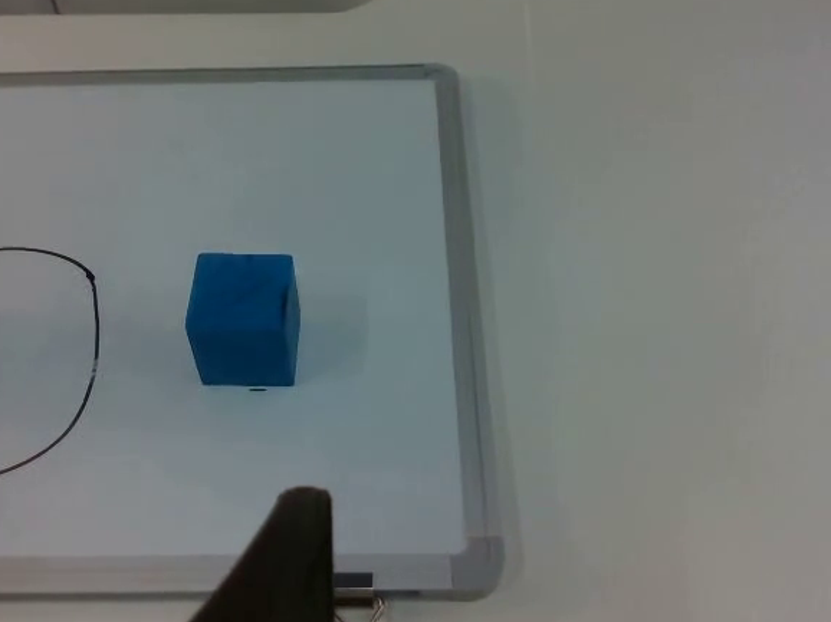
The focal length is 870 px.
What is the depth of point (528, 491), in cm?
41.0
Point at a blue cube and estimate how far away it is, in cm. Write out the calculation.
Location: (245, 309)
Edges: (241, 385), (244, 255)
Apparent size = sqrt((244 - 241)^2 + (385 - 255)^2) = 130 px
True size: about 6.6 cm
Depth = focal length * true size / apparent size = 870 * 6.6 / 130 = 44.2 cm
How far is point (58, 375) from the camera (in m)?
0.459
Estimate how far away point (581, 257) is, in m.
0.506
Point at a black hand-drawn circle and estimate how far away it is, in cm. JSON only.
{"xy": [5, 249], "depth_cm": 52.1}
